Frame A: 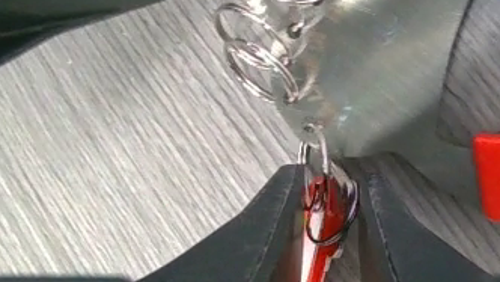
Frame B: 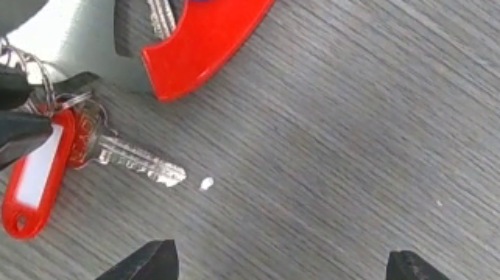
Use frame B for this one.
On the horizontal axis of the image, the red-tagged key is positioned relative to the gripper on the left.
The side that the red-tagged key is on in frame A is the right.
